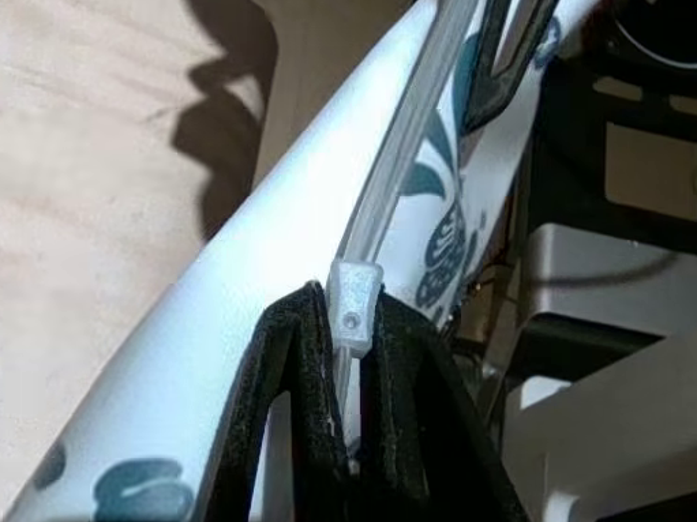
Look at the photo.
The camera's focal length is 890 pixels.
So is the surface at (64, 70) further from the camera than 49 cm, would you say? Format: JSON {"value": false}
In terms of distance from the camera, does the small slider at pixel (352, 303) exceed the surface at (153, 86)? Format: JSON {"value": false}
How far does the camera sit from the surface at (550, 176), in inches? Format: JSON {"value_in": 19.6}
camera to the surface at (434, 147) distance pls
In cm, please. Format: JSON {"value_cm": 14.6}
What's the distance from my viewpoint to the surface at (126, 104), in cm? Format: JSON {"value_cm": 33.2}
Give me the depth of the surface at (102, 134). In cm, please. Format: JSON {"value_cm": 32.4}
